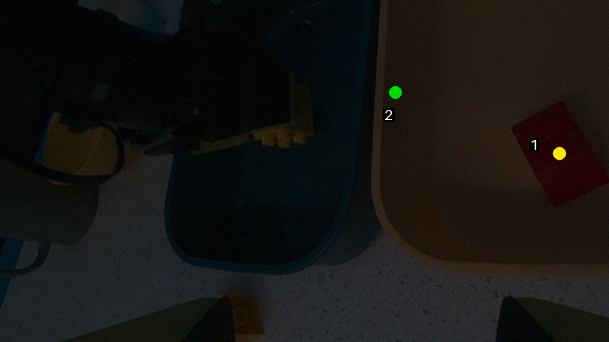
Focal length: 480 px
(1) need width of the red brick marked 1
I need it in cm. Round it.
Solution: About 3 cm.
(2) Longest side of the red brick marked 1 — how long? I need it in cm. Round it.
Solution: About 5 cm.
